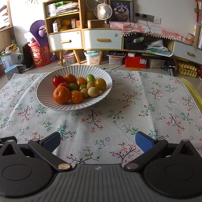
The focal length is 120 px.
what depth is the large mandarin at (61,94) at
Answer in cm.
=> Approx. 24.4 centimeters.
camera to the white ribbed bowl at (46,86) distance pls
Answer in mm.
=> Approx. 303 millimeters.
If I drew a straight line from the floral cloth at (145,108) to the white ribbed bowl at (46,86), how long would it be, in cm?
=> Approx. 27.3 centimeters.
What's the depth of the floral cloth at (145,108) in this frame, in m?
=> Approx. 0.268 meters.
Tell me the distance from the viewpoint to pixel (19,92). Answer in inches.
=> Approx. 13.4 inches.
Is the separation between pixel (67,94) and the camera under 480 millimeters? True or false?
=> True.
